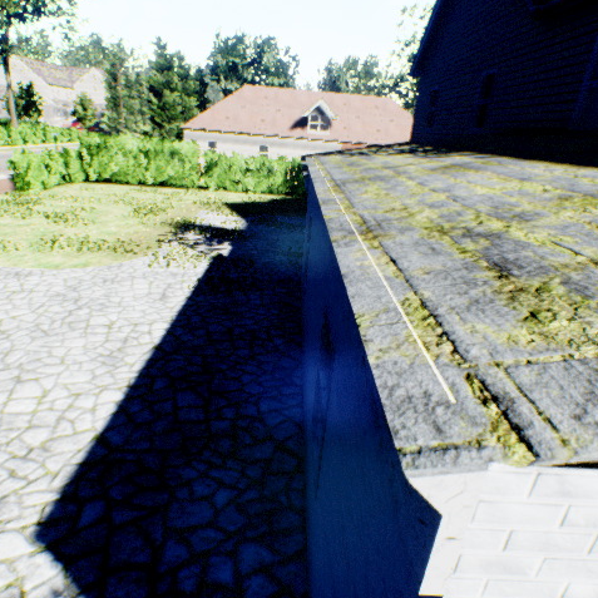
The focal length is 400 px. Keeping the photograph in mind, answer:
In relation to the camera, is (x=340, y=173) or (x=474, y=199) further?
(x=340, y=173)

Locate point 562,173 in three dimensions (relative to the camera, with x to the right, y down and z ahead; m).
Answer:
(2.35, -1.12, 3.58)

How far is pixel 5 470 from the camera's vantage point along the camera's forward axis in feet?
16.0

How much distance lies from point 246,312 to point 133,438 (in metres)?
4.46

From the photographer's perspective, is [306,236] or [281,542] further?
[306,236]

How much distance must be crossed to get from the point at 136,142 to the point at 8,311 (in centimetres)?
1902

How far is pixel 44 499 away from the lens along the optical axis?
14.9 feet

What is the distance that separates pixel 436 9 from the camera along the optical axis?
1542cm

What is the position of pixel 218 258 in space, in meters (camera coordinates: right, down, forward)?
(-2.63, -1.31, 13.23)

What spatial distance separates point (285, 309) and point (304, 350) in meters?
2.67

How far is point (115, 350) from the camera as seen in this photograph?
758 centimetres

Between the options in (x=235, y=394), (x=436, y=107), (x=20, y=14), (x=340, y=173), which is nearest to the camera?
(x=340, y=173)

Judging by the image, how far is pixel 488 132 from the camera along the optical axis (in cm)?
1141

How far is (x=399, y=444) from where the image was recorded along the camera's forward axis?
84 cm

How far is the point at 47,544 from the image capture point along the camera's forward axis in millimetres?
4063

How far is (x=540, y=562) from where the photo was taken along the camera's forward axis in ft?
2.84

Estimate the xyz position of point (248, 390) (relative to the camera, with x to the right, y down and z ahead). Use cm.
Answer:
(-84, 154, 672)

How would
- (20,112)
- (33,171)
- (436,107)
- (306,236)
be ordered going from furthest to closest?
(20,112) → (33,171) → (436,107) → (306,236)

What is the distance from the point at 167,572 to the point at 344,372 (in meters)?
3.02

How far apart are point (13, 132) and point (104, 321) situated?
47.3 metres

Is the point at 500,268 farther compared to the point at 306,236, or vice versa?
the point at 306,236

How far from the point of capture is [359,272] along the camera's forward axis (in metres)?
1.85

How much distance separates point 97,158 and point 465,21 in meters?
21.2
